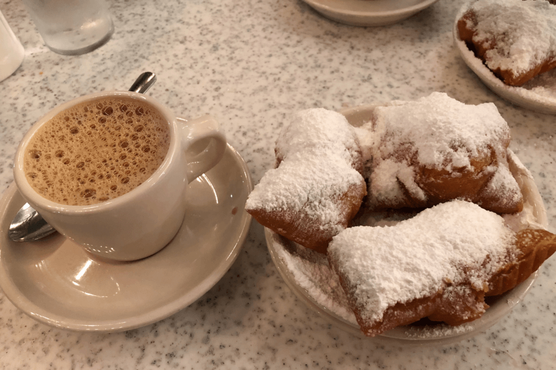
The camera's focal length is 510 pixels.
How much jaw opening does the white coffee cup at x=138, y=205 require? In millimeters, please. About 94 mm.
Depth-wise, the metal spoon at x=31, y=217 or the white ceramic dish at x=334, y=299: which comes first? The white ceramic dish.
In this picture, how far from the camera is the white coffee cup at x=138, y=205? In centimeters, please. About 26 cm.
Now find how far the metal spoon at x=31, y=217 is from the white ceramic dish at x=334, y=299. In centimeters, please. About 19 cm.
